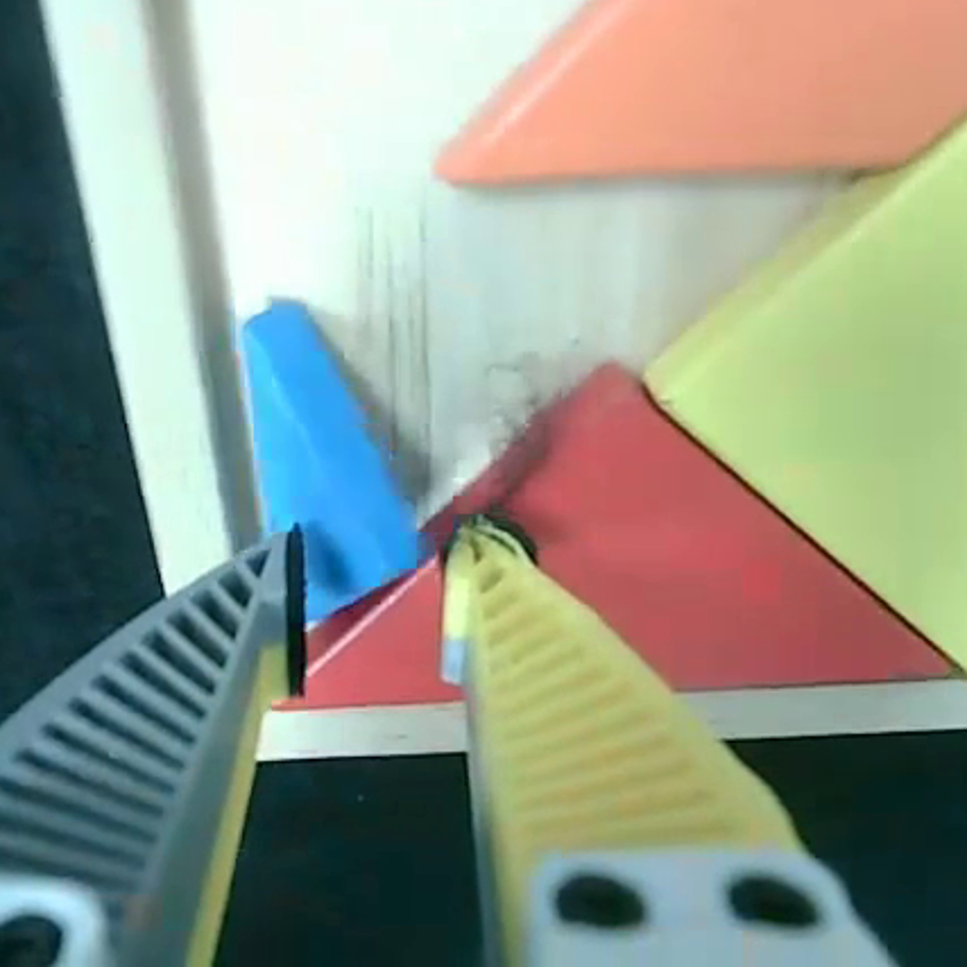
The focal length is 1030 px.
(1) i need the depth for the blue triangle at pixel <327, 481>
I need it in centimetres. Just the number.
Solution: 12.0
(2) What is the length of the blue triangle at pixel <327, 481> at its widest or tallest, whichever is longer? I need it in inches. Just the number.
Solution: 1.4
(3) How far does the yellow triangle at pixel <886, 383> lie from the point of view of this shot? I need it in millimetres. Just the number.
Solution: 119
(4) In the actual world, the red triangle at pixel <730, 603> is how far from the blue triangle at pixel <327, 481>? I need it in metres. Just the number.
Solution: 0.057
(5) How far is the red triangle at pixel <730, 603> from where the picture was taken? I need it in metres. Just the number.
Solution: 0.135
